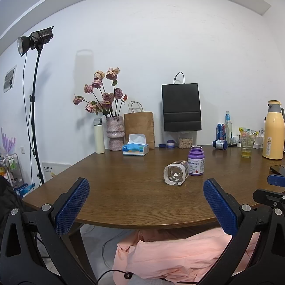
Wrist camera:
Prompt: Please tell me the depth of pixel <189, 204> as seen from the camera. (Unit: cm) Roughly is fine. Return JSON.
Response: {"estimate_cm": 29}

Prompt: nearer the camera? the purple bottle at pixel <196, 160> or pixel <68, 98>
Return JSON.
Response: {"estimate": "purple bottle at pixel <196, 160>"}

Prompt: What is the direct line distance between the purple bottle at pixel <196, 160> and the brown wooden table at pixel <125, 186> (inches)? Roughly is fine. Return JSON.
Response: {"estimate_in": 10}

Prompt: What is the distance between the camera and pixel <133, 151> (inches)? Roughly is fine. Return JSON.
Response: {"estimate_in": 31}

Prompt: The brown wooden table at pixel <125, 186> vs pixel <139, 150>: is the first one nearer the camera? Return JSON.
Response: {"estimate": true}

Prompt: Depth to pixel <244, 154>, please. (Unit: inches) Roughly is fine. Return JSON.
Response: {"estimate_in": 23}

